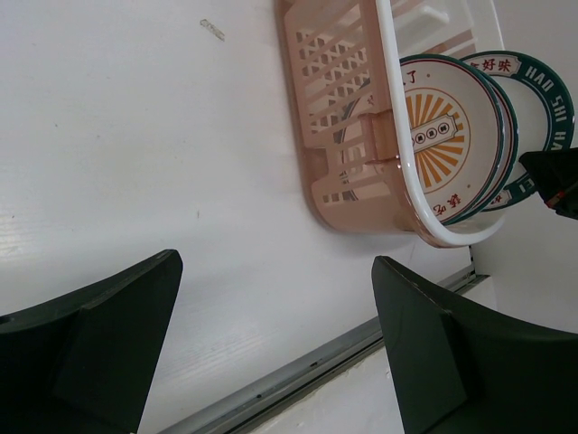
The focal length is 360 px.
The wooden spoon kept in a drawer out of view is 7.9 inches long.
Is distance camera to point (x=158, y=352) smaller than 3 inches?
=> No
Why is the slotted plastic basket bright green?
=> The basket isn't bright green; it is a pinkish-beige colour with a white rim.
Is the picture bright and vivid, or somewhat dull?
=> The picture looks somewhat dull, with muted lighting and greyish tones.
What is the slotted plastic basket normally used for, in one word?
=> Storage
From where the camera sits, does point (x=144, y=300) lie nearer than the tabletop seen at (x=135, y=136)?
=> Yes
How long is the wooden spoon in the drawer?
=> The wooden spoon is 7.9 inches long.
